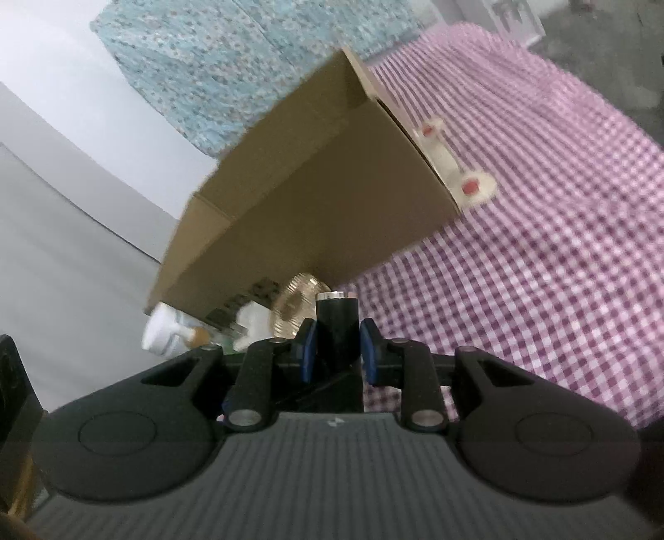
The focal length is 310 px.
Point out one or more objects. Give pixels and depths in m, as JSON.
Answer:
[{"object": "flashlight", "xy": [336, 328], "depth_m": 0.130}]

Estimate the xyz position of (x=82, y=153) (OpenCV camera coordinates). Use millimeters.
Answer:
(-971, -398, 832)

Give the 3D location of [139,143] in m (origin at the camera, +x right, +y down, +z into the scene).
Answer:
(-0.837, -0.484, 1.050)

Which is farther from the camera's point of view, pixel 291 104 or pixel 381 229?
pixel 291 104

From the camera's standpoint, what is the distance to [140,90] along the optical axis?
1176mm

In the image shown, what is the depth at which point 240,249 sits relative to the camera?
0.22 metres

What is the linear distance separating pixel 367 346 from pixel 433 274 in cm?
10.8

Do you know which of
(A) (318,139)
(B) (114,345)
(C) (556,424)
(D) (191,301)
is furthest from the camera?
(B) (114,345)

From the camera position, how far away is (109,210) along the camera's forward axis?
1.04 metres

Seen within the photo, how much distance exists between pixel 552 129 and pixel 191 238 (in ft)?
1.36

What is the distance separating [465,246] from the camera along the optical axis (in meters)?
0.20

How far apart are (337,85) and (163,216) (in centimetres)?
103.4

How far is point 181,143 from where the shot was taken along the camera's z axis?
1285 millimetres

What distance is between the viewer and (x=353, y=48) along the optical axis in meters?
1.19

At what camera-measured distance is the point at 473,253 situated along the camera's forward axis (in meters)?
0.19

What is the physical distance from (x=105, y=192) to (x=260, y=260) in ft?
3.88

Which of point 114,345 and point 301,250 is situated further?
point 114,345

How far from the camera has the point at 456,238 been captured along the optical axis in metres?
0.20
